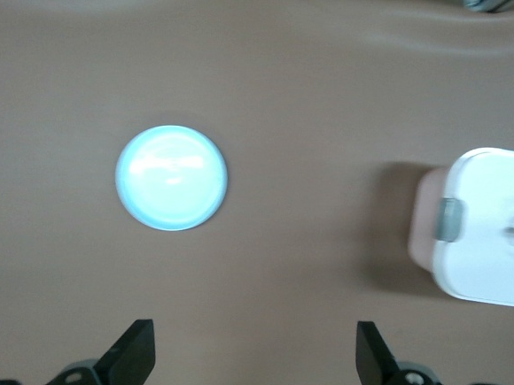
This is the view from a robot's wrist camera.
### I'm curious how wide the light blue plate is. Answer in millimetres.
about 193 millimeters

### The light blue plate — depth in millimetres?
about 617 millimeters

